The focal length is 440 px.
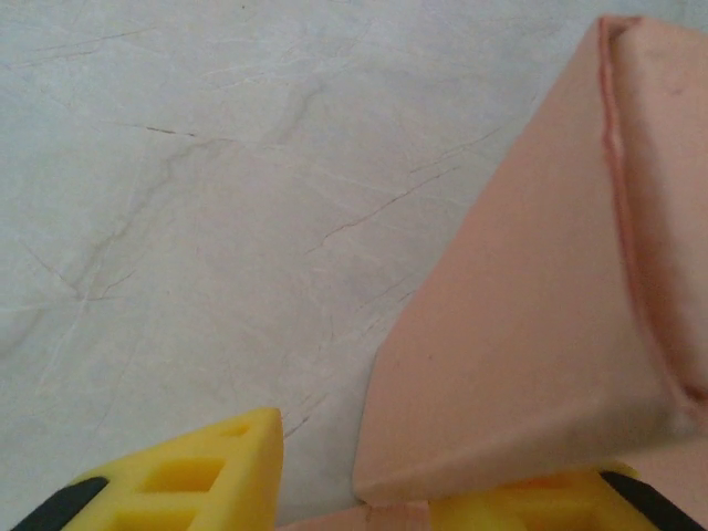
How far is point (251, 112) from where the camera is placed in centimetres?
17.0

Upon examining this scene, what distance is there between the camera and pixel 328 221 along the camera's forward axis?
0.15m

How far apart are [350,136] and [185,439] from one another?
0.13 meters

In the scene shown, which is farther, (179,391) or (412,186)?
(412,186)

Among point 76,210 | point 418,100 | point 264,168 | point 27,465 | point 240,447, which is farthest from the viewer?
point 418,100

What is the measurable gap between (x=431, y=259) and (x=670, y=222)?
4.21 inches

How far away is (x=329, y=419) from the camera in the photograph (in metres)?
0.12

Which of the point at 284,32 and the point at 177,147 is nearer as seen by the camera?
the point at 177,147

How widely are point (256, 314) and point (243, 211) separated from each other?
0.124 ft

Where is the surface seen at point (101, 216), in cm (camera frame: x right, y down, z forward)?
(-7.8, -1.6, 13.6)

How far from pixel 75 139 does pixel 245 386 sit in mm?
106

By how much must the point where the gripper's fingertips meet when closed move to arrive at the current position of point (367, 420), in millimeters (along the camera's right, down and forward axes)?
(4, 4, 18)

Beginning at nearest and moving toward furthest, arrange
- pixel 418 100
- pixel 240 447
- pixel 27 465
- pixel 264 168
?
pixel 240 447
pixel 27 465
pixel 264 168
pixel 418 100

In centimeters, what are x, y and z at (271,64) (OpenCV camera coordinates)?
(-3.3, -8.7, 18.6)

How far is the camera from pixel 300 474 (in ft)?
0.36

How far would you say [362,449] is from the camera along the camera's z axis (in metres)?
0.11

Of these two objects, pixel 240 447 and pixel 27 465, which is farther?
pixel 27 465

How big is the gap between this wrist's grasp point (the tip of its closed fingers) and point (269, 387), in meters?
0.03

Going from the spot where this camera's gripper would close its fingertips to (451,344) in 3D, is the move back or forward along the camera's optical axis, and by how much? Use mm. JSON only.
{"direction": "back", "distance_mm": 19}

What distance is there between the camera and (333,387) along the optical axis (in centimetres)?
12.1

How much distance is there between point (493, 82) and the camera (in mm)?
205

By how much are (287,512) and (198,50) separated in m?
0.18

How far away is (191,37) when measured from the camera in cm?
18.7

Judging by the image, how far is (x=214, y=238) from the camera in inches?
5.47

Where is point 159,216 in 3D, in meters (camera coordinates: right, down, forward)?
(-0.061, -0.016, 0.140)

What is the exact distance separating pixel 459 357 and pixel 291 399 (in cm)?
6.3

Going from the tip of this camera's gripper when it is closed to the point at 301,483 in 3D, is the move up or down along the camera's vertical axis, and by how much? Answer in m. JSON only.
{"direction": "down", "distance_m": 0.019}
